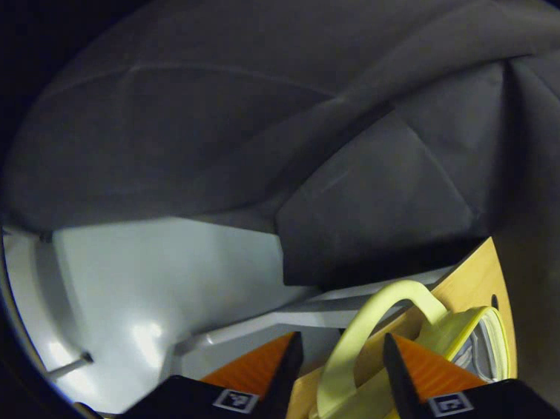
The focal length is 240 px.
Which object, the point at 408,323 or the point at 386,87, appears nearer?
the point at 408,323

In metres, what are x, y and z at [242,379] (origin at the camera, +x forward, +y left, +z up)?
(0.075, 0.023, -0.079)

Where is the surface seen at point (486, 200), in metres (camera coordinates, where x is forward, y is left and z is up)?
(0.376, -0.450, 0.037)

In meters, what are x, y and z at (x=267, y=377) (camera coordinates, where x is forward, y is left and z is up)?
(0.076, 0.012, -0.079)

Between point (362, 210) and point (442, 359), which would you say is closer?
point (442, 359)

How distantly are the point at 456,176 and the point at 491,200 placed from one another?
107 mm

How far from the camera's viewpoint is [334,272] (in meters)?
0.703

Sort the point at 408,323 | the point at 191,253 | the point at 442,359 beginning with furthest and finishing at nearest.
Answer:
the point at 191,253, the point at 408,323, the point at 442,359

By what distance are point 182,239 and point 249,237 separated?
26.0 cm

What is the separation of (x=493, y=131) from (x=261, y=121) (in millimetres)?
447

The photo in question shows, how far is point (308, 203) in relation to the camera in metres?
0.630

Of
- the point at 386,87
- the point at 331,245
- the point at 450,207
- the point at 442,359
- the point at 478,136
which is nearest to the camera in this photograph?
the point at 442,359

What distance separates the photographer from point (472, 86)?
27.7 centimetres

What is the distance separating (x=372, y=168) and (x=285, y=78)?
0.325m

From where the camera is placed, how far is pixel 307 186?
2.000 feet

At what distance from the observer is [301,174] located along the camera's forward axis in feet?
1.811

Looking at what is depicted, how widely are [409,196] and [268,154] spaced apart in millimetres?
332

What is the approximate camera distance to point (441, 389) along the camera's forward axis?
48mm

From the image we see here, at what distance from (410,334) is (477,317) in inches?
2.52

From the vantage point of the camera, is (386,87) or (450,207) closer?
(386,87)

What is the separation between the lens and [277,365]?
88 millimetres

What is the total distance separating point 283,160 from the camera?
454mm

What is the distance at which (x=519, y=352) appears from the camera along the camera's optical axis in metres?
0.247
